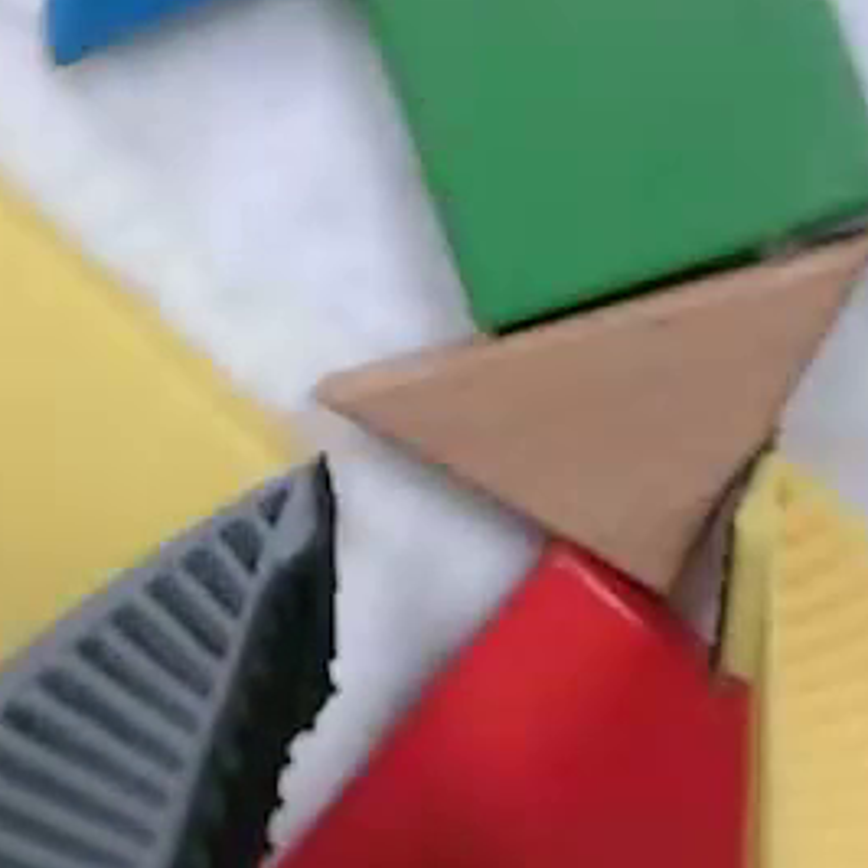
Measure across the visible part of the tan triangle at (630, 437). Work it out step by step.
Actual size ≈ 2.6 cm
Endpoints: (596, 310), (672, 594)
Apparent size = √((672 - 596)² + (594 - 310)²) = 294 px
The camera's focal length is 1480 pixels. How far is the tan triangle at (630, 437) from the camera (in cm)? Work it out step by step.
Distance from the camera = focal length × actual size / apparent size = 1480 × 2.6 / 294 = 13.1 cm
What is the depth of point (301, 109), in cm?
13.6
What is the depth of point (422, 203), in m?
0.134
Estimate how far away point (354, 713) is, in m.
0.138
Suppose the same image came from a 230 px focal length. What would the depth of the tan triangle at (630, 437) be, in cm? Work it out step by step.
Distance from the camera = focal length × actual size / apparent size = 230 × 2.6 / 294 = 2.0 cm
